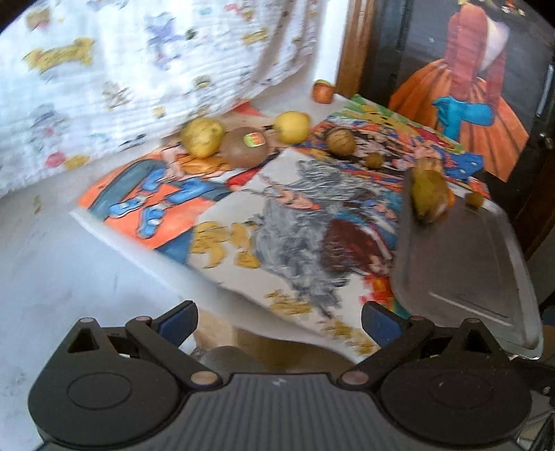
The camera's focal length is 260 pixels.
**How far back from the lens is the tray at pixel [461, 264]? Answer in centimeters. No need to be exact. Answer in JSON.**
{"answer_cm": 23}

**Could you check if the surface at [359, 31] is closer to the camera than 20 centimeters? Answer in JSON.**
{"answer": false}

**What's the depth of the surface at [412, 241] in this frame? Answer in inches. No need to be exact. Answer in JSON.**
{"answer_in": 10}

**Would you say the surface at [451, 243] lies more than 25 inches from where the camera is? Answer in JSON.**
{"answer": false}

